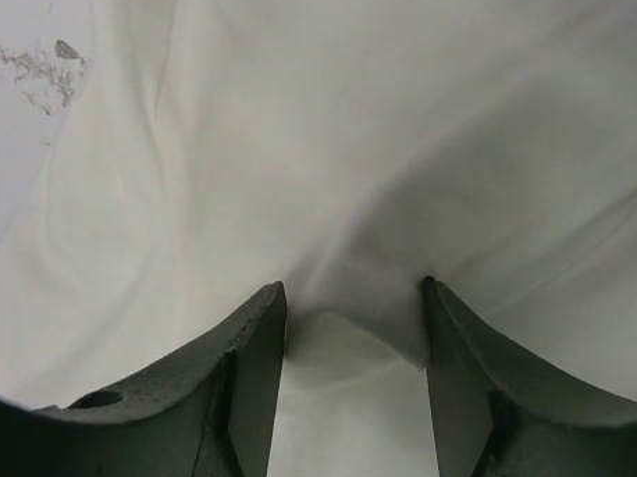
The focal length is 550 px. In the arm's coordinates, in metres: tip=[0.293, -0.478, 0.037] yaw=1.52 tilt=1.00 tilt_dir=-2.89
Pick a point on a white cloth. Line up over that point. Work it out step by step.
White cloth: pixel (519, 96)
Where the gripper would land: (361, 294)
Gap right in the image ≈ 0.044 m
Gap up in the image ≈ 0.052 m
Image right, in the arm's axes = (cos(yaw), sin(yaw)) = (cos(1.52), sin(1.52)) = (0.051, 0.999)
Image up, in the arm's axes = (-sin(yaw), cos(yaw)) = (-0.999, 0.051)
Move = gap right · image right + gap up · image up = 0.044 · (0.051, 0.999) + 0.052 · (-0.999, 0.051) = (-0.050, 0.047) m
Target = tip + move = (0.293, -0.478) + (-0.050, 0.047) = (0.243, -0.431) m
Distance to move = √((-0.050)² + 0.047²) = 0.069 m
Lined up already (within 0.02 m)? 0.069 ≥ 0.02, so no
